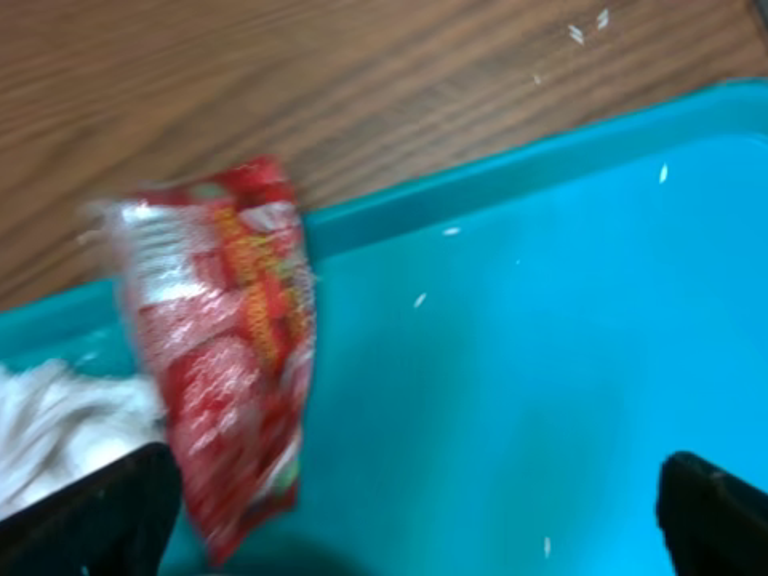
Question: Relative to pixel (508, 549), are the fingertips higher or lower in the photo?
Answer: higher

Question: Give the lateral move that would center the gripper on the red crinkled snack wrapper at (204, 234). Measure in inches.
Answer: 2.8 to the left

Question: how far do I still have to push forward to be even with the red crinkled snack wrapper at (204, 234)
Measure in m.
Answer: 0.092

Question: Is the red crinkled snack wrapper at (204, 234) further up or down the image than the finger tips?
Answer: up

